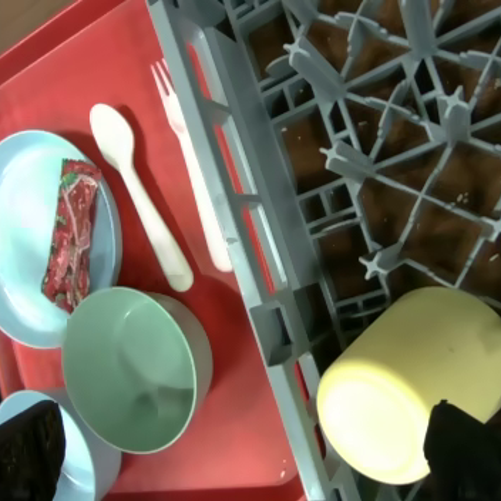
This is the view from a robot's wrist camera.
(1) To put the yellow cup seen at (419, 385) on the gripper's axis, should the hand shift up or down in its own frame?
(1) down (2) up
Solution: (1)
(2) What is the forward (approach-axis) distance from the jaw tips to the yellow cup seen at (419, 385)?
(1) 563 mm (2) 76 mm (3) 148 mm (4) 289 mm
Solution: (2)
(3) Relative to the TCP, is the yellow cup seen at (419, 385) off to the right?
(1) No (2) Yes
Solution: (2)
